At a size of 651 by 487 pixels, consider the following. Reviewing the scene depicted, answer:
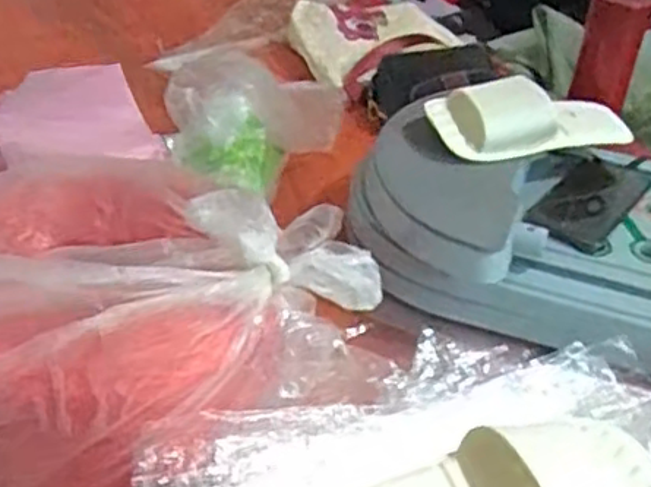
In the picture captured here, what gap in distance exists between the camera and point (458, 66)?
3.338 ft

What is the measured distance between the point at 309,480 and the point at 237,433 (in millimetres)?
59

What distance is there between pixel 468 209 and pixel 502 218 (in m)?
0.033

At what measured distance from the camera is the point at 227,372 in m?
0.551

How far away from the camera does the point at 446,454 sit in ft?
1.951

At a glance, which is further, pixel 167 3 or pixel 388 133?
pixel 167 3

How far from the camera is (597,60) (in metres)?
0.884

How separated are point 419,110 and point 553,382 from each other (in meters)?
0.300

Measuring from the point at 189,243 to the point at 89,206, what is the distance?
9.1 centimetres

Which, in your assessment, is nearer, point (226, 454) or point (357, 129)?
point (226, 454)

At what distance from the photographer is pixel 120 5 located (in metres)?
1.299

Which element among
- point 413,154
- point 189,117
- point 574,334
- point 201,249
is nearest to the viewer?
point 201,249

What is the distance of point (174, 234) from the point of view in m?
0.623

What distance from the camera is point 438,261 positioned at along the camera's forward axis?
28.40 inches

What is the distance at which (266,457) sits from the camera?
0.570 meters

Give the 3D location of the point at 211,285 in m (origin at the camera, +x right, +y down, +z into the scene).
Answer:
(-0.079, 0.029, 0.564)

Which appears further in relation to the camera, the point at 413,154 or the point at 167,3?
the point at 167,3

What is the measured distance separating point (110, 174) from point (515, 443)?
384 millimetres

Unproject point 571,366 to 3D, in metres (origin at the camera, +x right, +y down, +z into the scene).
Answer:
(0.200, 0.100, 0.660)

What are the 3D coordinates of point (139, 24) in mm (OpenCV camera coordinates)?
(-302, -356, 1312)

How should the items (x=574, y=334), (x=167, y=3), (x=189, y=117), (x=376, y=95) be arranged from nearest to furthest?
1. (x=574, y=334)
2. (x=189, y=117)
3. (x=376, y=95)
4. (x=167, y=3)

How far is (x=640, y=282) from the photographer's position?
70.3 centimetres

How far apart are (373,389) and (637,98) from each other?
1013mm
